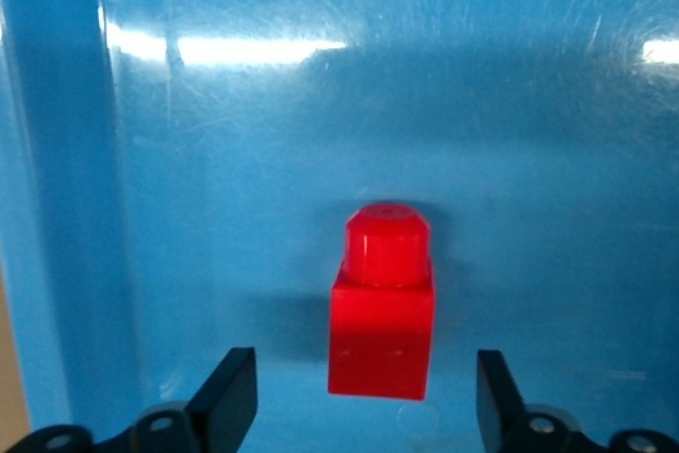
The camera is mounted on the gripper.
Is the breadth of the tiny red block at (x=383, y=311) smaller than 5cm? yep
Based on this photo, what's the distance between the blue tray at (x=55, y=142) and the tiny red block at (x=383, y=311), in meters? 0.112m
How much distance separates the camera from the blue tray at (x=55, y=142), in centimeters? 15.2cm
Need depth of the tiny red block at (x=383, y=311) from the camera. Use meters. 0.151m
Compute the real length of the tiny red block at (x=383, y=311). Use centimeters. 6.1cm
